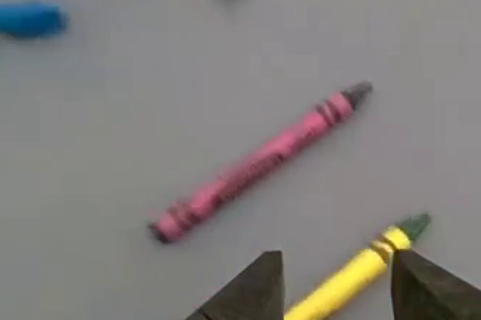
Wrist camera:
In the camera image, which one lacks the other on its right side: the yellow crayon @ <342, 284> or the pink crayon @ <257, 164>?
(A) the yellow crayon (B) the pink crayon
(A) the yellow crayon

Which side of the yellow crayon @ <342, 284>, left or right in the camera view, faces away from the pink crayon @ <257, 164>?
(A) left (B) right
(B) right

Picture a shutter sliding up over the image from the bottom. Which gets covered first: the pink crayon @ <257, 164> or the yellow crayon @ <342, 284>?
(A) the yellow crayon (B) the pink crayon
(A) the yellow crayon

